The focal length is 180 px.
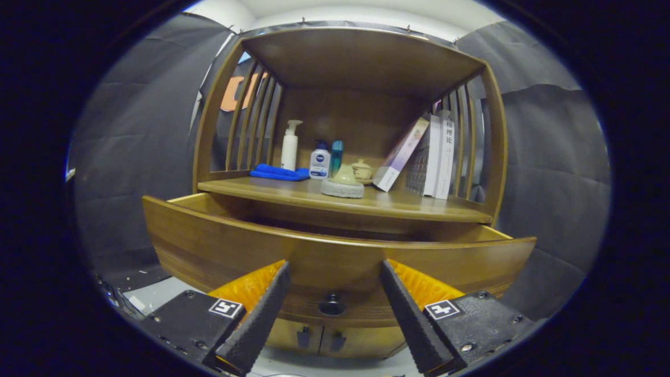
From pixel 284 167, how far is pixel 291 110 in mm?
248

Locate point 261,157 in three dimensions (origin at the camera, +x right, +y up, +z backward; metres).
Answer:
(-0.223, 0.106, -0.518)

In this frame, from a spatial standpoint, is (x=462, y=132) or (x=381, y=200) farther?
(x=462, y=132)

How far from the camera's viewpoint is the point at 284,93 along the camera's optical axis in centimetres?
56.0

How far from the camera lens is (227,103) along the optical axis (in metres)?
0.870

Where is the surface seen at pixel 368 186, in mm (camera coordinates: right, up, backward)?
(94, 7, -517)

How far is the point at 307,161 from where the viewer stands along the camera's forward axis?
60.5 cm

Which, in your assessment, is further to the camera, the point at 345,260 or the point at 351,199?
the point at 351,199

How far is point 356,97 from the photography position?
0.551 m

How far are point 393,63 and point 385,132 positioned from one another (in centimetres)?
28.0

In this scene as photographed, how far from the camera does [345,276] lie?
0.146 meters

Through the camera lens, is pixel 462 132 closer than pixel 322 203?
No

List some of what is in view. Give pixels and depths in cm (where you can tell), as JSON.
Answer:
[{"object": "countertop", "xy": [418, 208], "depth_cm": 26.6}, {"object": "dark round knob", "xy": [331, 306]}, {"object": "white pump bottle", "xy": [289, 144], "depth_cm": 51.7}, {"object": "folded blue cloth", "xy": [279, 172], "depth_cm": 46.4}, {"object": "drawer", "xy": [310, 251], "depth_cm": 14.5}, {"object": "wooden cabinet", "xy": [493, 153], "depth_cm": 24.0}]

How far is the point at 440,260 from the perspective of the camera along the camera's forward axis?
0.136 metres

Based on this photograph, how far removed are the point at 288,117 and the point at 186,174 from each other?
0.827 meters

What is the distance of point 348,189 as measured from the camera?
291mm

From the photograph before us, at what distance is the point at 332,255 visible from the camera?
144 mm

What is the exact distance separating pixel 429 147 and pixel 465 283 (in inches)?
14.76
